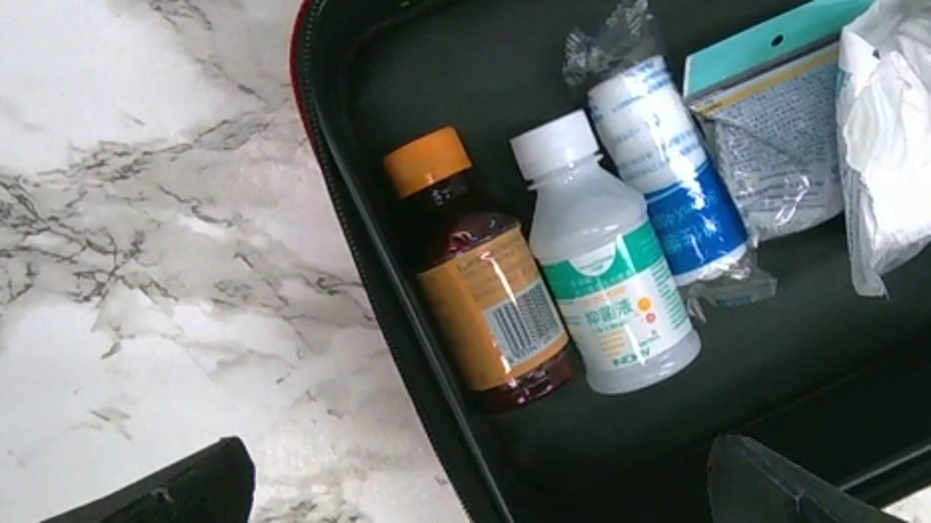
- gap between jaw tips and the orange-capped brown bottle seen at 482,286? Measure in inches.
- I'd put it at 5in.
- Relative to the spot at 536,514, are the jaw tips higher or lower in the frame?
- The jaw tips are higher in the frame.
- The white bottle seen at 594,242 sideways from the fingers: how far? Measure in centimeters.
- For the white bottle seen at 594,242: 3cm right.
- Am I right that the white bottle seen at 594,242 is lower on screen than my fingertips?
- No.
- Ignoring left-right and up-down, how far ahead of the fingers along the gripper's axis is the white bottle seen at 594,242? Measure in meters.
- 0.12m ahead.
